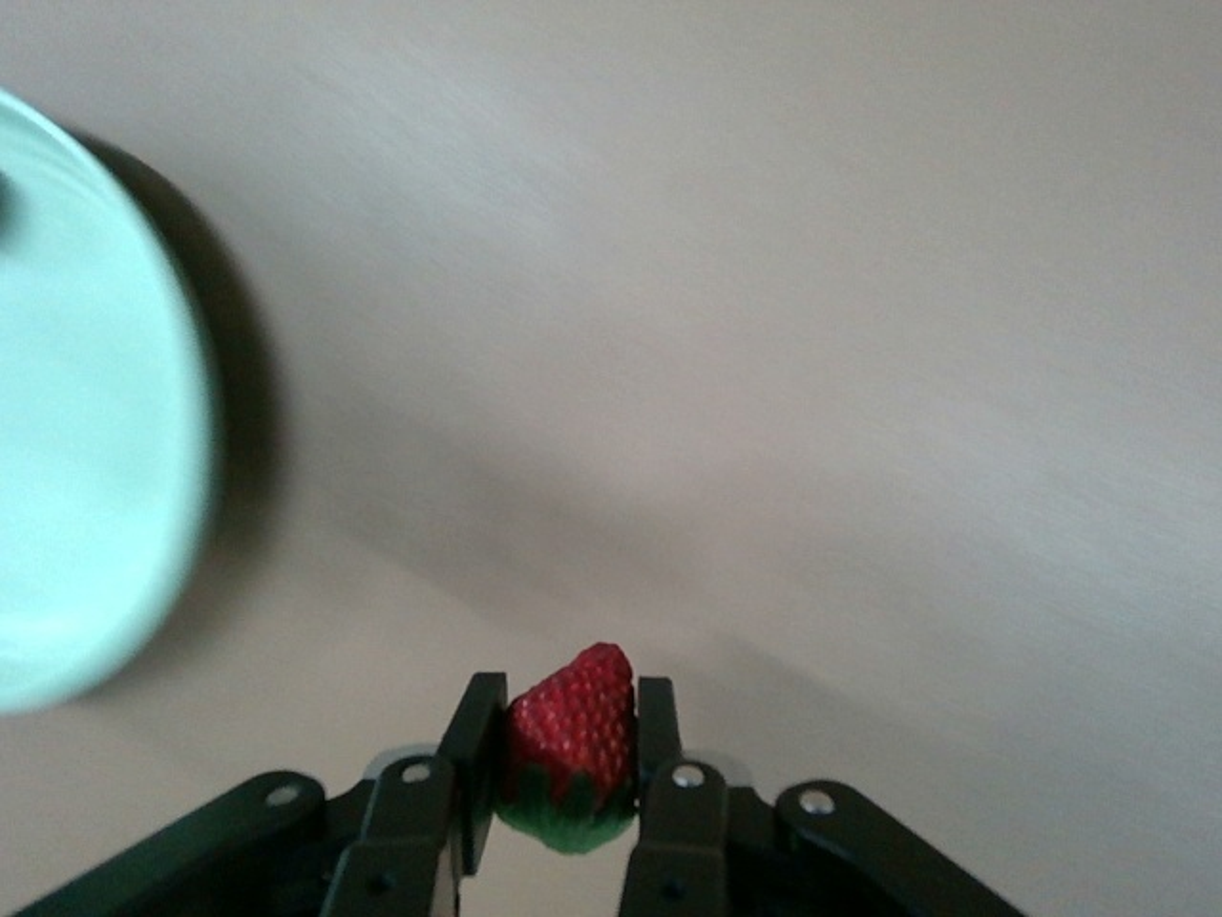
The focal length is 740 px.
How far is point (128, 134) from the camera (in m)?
0.233
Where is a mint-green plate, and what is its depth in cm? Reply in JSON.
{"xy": [107, 459], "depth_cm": 24.2}
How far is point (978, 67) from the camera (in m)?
0.193
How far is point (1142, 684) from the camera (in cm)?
20.6
